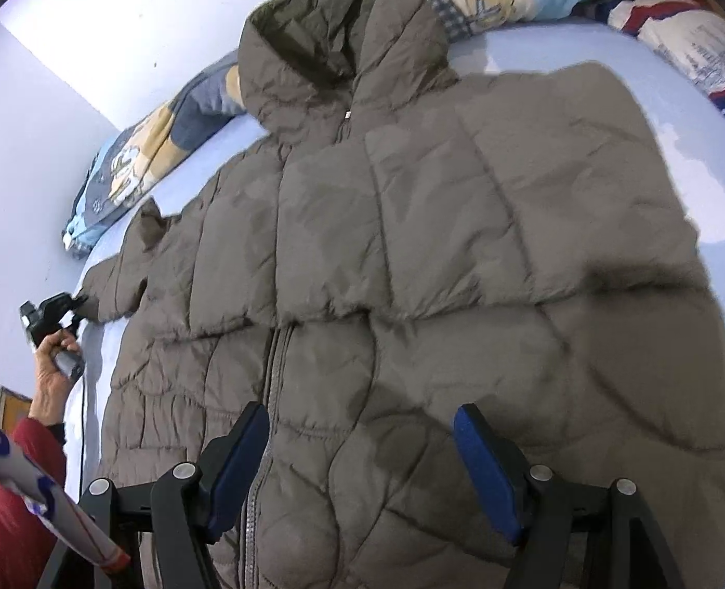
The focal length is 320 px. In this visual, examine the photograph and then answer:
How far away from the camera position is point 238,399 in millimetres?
185

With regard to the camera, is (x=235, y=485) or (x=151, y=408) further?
(x=151, y=408)

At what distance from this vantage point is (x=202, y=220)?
249 mm

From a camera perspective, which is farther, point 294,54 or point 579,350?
point 294,54

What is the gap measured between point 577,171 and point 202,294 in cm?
24.9

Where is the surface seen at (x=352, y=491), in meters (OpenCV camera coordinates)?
(-0.005, 0.091, 0.129)

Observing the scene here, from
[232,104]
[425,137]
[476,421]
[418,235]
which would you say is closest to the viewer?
[476,421]

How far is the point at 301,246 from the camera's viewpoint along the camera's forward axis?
0.603 feet

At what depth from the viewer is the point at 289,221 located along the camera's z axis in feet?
0.658

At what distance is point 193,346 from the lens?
0.718 ft

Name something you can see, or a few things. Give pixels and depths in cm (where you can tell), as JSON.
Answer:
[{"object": "bed", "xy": [719, 182]}, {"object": "brown quilted hooded jacket", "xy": [418, 275], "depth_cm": 15.7}]

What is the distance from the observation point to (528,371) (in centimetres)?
12.2

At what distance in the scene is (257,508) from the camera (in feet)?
0.476

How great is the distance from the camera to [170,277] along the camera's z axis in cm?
22.3

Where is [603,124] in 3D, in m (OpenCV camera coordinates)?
(0.150, -0.112, 0.138)

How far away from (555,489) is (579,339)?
3.36 inches

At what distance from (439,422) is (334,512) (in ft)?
0.223

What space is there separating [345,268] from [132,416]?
0.836ft
